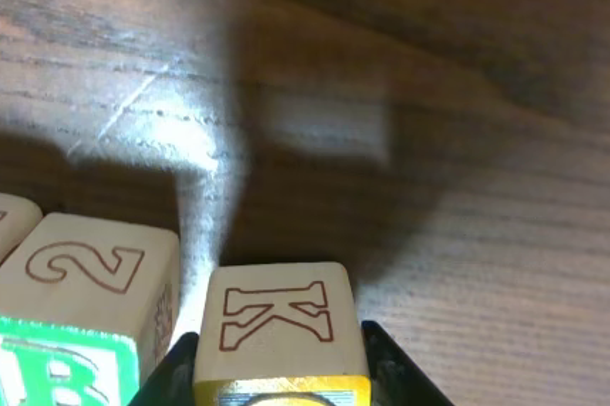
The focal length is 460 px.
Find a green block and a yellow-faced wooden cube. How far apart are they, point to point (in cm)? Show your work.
Green block: at (54, 369), depth: about 8.1 cm
Yellow-faced wooden cube: at (282, 375), depth: about 7.5 cm
Gap in the image plane: about 4.0 cm
Depth gap = 8.1 - 7.5 = 0.6 cm
Total distance = sqrt(gap in the image plane^2 + depth gap^2) = sqrt(4.0^2 + 0.6^2) = 4.0 cm
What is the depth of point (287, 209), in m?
0.096
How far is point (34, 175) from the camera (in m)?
0.096
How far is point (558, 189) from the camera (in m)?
0.089
